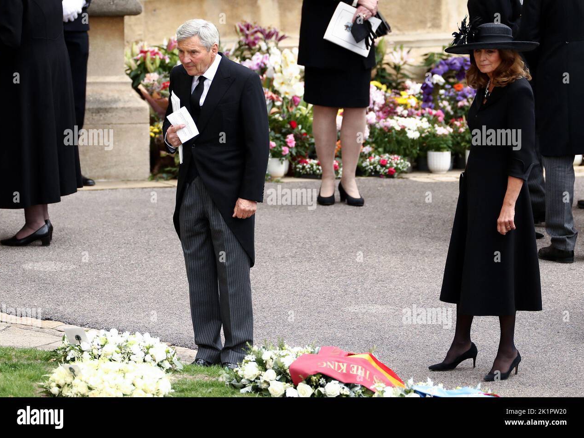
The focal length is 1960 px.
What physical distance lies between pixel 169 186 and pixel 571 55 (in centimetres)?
612

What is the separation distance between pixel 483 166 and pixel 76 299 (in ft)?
10.9

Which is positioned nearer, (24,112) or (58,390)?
(58,390)

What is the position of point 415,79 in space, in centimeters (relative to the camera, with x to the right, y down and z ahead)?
(160, -181, 2544)

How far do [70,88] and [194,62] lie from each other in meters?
5.86

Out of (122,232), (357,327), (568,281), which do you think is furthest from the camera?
(122,232)

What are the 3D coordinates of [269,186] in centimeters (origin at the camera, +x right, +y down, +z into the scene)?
(-23, -32, 1952)

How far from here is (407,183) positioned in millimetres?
20125

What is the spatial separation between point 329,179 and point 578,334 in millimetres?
7129

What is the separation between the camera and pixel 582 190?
63.0 ft

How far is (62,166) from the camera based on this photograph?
573 inches

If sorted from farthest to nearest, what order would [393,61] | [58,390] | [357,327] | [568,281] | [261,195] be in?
[393,61], [568,281], [357,327], [261,195], [58,390]

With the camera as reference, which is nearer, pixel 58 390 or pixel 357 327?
pixel 58 390

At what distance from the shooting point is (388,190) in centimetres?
1923

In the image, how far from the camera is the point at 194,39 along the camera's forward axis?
887cm

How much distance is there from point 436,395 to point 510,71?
240cm

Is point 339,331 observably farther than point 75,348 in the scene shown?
Yes

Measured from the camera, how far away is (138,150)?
19.8 metres

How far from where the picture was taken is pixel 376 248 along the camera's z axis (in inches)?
575

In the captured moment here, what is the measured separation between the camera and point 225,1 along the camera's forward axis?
2606 cm

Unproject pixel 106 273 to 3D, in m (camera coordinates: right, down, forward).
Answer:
(-1.23, 0.36, 13.00)

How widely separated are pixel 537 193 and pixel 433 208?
72.4 inches

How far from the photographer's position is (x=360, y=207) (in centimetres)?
1756
